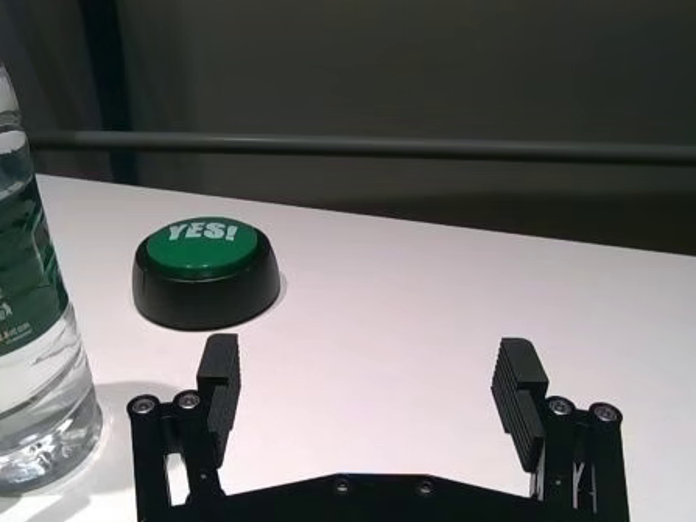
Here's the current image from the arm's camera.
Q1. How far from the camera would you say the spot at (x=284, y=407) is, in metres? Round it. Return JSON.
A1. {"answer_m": 0.29}

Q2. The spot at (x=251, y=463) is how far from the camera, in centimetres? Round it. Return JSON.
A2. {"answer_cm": 26}

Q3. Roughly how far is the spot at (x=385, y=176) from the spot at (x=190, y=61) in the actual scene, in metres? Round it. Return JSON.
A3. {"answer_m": 0.33}

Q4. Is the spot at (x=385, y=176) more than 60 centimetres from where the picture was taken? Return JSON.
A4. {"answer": true}

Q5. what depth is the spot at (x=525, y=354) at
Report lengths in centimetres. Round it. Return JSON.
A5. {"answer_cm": 16}

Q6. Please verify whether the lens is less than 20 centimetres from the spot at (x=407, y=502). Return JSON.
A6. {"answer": true}

